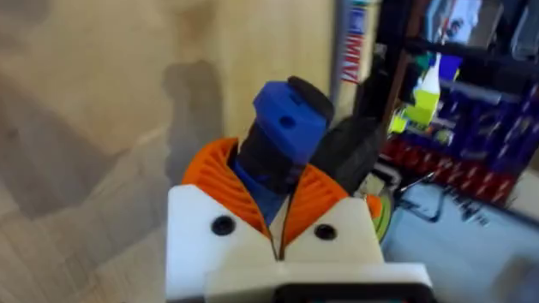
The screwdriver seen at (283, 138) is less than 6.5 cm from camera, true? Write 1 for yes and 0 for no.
0

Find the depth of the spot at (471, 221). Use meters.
2.828 m.

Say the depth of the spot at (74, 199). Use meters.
0.166 m.

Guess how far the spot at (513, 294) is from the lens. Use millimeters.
2881 mm.

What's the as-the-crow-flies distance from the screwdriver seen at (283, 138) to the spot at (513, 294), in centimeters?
378.8 cm.

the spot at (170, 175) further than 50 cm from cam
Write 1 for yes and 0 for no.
0

